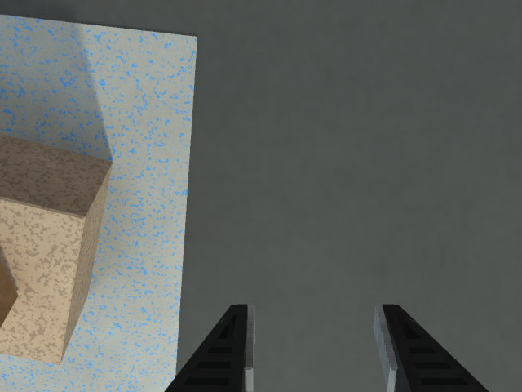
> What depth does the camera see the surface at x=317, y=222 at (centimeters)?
Roughly 31.7 cm
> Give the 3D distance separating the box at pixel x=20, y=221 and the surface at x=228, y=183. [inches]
Roughly 3.9 in
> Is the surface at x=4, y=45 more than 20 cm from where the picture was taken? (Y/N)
Y
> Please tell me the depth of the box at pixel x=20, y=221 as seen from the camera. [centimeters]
Roughly 25.1 cm
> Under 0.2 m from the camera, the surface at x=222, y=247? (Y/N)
N
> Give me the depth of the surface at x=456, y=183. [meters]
Roughly 0.307 m
